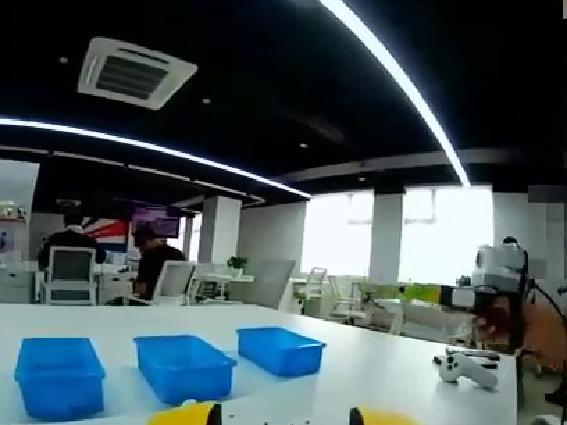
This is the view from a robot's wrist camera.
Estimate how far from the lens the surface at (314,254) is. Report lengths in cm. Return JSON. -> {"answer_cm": 506.2}
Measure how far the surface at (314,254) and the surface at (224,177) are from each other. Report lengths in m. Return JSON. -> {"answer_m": 2.082}
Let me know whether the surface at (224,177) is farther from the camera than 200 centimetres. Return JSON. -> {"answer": true}
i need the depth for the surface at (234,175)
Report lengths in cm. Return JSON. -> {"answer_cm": 498.5}
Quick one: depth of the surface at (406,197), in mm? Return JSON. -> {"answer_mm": 4585}
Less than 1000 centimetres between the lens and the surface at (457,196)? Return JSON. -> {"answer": true}
